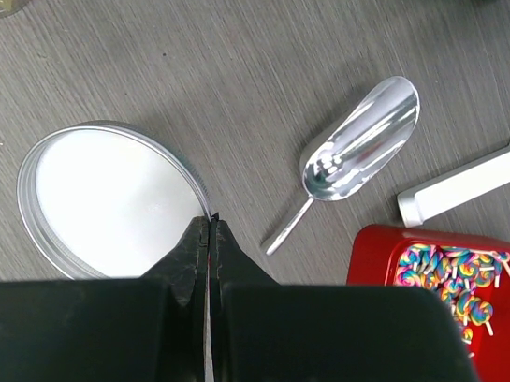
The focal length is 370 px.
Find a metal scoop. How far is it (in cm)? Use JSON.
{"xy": [363, 138], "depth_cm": 29.2}
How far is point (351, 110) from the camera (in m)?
0.28
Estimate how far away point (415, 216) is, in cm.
33.5
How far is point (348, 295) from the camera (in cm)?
3.6
